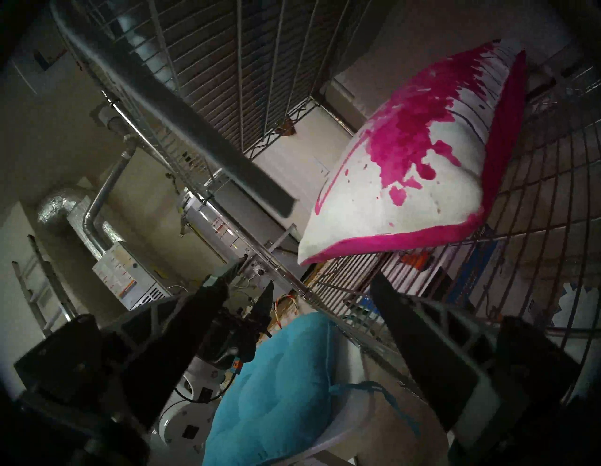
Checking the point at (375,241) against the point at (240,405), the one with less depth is the point at (375,241).
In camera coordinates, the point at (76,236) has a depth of 225.2 centimeters.
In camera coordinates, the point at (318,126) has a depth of 86.0 centimeters.
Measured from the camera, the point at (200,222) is 220.0 centimeters away.
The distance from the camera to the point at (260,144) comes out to 61.2 centimeters.
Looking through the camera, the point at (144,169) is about 259.6 centimeters away.
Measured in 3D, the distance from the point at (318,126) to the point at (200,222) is 172.4 centimeters.
